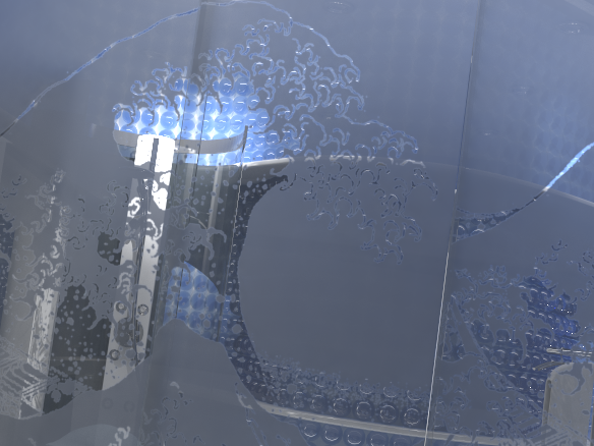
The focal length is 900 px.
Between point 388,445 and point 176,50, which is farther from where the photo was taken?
point 176,50

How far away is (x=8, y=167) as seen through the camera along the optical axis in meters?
3.53

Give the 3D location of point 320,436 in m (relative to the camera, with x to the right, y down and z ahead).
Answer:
(0.09, 0.80, 3.35)

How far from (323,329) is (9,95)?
155 centimetres

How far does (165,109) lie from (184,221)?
1.49 ft

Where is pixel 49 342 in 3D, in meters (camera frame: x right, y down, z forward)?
(-0.96, 0.46, 3.43)

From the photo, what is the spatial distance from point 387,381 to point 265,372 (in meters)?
0.46

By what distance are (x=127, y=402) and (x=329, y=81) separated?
4.78 feet

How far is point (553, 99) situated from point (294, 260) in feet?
3.75

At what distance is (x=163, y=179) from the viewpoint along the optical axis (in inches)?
138

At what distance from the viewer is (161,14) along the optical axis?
361cm

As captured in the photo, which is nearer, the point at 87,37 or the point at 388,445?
the point at 388,445

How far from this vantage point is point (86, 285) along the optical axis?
3.46 m

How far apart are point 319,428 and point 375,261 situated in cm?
66

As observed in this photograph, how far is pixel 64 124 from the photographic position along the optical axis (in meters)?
3.55

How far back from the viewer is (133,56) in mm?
3587

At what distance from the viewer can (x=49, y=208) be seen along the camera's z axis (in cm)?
351

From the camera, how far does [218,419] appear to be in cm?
336

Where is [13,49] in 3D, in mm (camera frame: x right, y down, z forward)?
(-1131, -692, 3600)

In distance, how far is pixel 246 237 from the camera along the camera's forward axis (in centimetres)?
346
